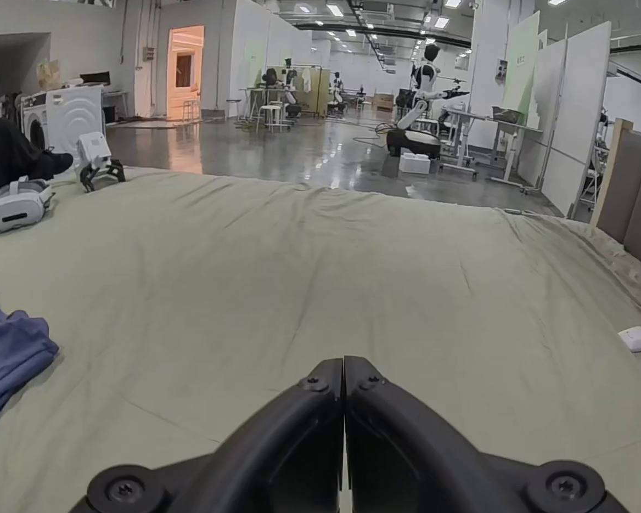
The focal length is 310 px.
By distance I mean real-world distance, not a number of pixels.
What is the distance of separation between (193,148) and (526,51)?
14.758 feet

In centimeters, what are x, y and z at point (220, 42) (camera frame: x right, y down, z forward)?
(-231.9, -461.4, 558.3)

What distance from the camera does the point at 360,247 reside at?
60.5 centimetres

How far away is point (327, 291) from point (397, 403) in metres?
0.399

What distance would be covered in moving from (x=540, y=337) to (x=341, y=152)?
3859mm

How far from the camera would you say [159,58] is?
586.1cm

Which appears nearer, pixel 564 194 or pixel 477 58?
pixel 564 194

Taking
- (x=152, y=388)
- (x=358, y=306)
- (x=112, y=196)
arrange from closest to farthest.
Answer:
(x=152, y=388) < (x=358, y=306) < (x=112, y=196)

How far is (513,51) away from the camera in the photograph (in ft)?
9.739

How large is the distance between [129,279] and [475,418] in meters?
0.517

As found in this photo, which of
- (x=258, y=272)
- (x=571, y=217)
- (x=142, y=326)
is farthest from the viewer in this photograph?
(x=571, y=217)

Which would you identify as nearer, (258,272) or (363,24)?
(258,272)

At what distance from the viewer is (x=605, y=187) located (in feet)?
2.364

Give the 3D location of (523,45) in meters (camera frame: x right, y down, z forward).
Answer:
(2.447, -2.538, 2.650)

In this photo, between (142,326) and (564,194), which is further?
(564,194)

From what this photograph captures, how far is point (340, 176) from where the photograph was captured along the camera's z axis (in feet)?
9.854

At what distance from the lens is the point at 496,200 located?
257.5cm

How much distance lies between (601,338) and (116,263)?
828 millimetres

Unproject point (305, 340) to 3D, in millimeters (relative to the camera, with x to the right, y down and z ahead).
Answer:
(-20, 105, 381)

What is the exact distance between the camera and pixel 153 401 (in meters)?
0.277

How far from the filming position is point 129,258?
501 millimetres

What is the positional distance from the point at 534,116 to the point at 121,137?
630.8 centimetres

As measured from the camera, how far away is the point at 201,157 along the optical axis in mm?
3504
